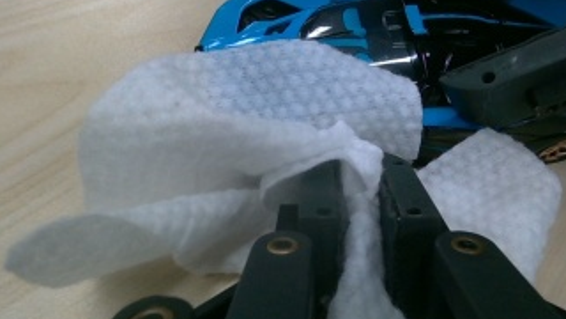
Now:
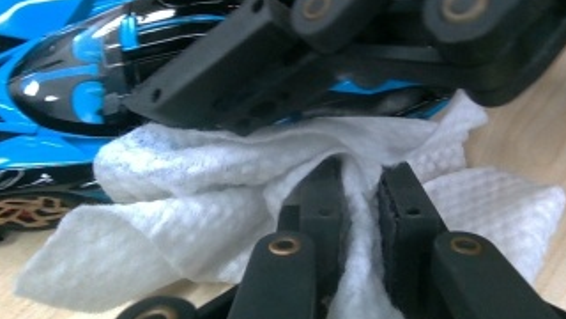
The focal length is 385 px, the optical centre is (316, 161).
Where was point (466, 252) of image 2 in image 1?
on the gripper
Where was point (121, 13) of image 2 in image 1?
[392, 0]
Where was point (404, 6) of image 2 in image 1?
out of view
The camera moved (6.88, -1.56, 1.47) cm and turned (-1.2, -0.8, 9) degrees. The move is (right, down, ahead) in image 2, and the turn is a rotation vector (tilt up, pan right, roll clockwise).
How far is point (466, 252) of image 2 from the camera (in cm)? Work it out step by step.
In image 1: it moves with the camera, so can't triangulate
Estimated depth ≈ 5.7 cm
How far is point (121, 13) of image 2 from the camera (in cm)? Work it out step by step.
In image 1: (392, 0)
Lens distortion: small
Without the rotation = (392, 0) rotated by (1.2, 0.8, -9) degrees = (371, -20)
Disparity in x = 371 - 121 = 250 px
Pixels from centre = 371 - 316 = 55 px
Depth = (focal length × move right - pixels from centre × move ahead) / disparity = (385 × 6.88 - 55 × 1.47) / 250 = (2648.8 - 80.85) / 250 = 2567.95 / 250 = 10.3 cm
